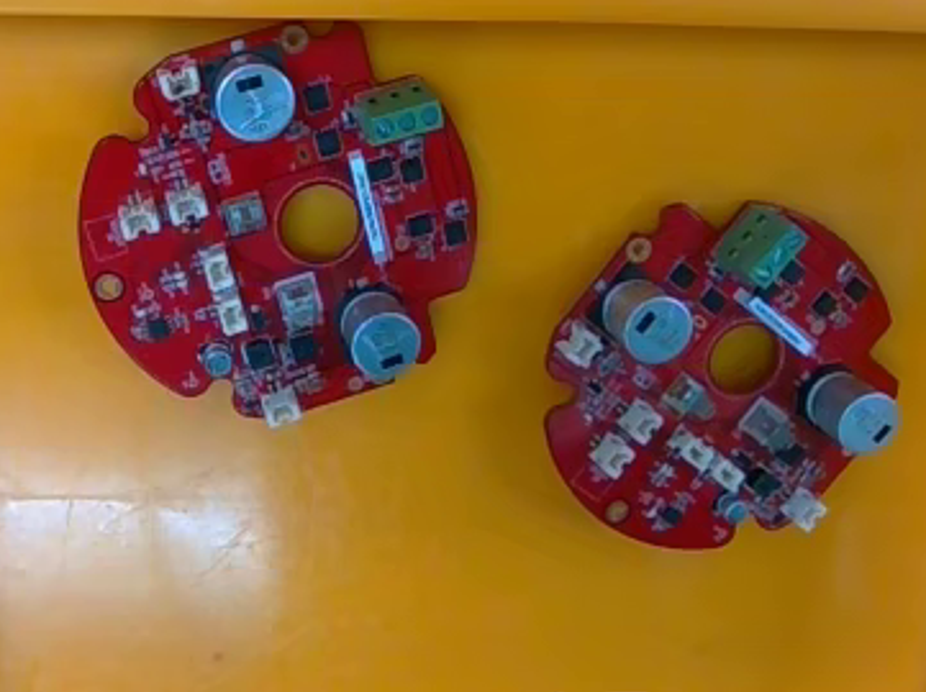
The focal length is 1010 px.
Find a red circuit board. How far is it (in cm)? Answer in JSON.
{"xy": [162, 301], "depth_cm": 23.0}
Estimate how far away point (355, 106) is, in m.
0.223
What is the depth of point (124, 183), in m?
0.220
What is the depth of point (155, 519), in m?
0.271
